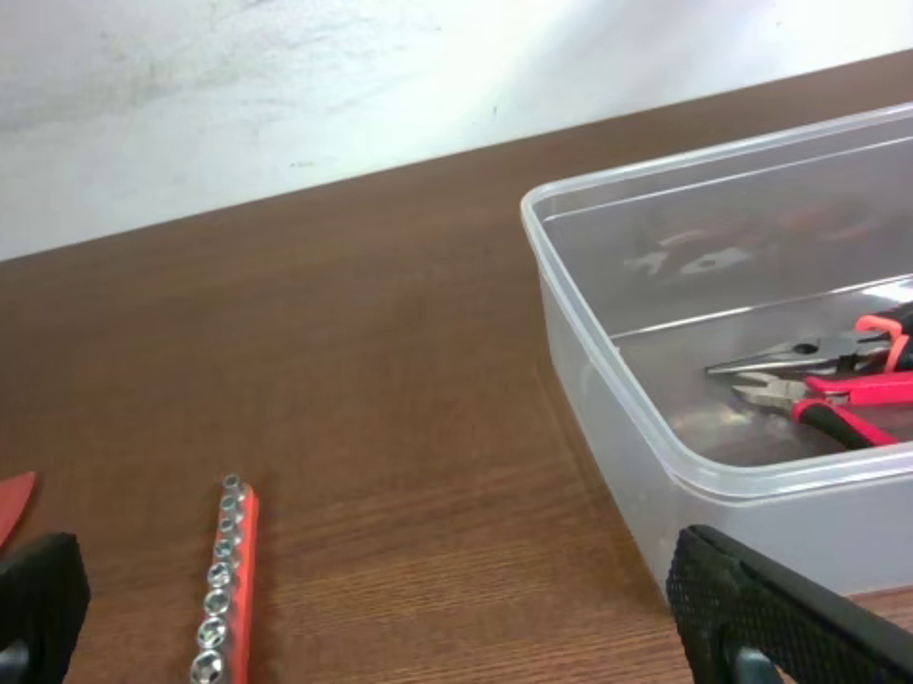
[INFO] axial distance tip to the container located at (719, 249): 23.9 cm
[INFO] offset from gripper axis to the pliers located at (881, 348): right: 23.5 cm; down: 5.6 cm
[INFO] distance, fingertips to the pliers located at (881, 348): 30.5 cm
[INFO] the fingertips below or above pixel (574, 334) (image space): below
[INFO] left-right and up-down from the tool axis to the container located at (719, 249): right: 17.7 cm; down: 2.5 cm
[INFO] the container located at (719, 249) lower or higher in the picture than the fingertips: higher
